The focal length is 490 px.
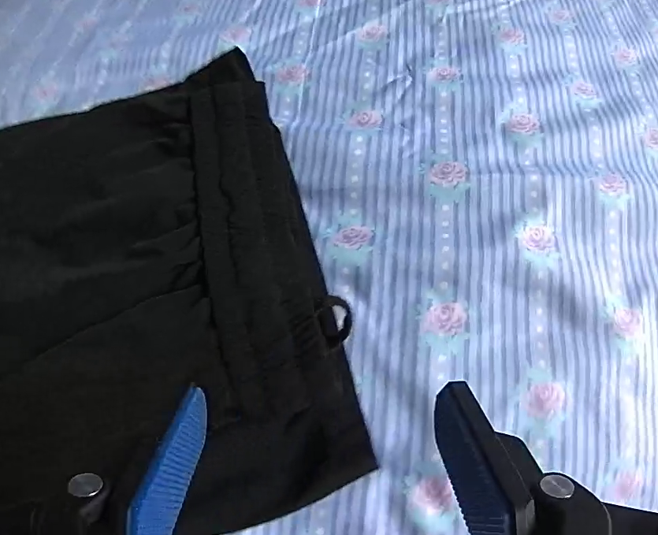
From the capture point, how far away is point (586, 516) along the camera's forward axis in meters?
0.06

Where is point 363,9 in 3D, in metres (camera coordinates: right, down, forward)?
(0.027, -0.193, 0.325)

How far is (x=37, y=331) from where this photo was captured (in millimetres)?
221

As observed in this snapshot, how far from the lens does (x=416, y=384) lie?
21.9cm

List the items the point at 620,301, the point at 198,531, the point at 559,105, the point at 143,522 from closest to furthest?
the point at 143,522, the point at 198,531, the point at 620,301, the point at 559,105

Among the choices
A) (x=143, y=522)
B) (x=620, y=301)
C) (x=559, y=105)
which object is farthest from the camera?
(x=559, y=105)

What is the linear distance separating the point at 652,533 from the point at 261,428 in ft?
0.54

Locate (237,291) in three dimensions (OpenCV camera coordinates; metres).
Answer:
(-0.042, 0.011, 0.222)

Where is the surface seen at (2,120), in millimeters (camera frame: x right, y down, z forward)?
(-261, -116, 310)

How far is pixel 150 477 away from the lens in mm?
77

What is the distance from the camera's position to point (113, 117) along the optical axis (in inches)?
11.07

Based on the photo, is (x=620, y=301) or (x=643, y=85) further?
(x=643, y=85)

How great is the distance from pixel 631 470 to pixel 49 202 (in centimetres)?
35.3

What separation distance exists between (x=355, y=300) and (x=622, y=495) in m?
0.17

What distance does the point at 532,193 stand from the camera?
0.25 m

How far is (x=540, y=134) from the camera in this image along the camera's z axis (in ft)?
0.88

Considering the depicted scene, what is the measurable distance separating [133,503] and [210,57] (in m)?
0.31

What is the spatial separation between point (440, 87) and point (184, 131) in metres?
0.16

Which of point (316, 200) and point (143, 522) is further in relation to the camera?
point (316, 200)

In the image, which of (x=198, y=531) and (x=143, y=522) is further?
(x=198, y=531)

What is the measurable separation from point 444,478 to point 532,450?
43 mm

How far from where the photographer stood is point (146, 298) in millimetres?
223

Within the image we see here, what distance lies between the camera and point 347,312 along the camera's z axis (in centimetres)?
23.7
